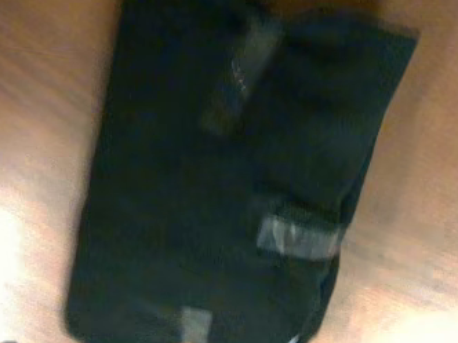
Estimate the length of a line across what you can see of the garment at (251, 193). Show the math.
Physical size ≈ 13.4 cm
Opposite edges: (97, 149), (349, 221)
Size in the image = √((349 − 97)² + (221 − 149)²) = 262 px
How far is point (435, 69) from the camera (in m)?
0.22
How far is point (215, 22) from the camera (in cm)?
19.5
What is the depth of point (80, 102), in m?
0.24
